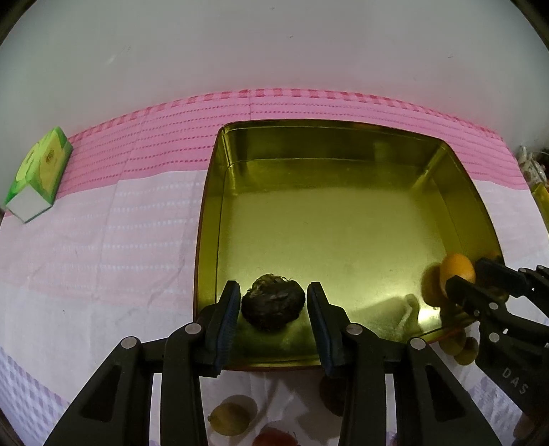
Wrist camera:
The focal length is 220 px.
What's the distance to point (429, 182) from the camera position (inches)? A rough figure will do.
Around 8 inches.
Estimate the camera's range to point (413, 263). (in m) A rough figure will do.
Around 0.16 metres.
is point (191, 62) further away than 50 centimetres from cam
Nope.
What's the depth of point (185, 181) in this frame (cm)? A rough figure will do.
Around 20 centimetres.
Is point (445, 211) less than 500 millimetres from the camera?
Yep.
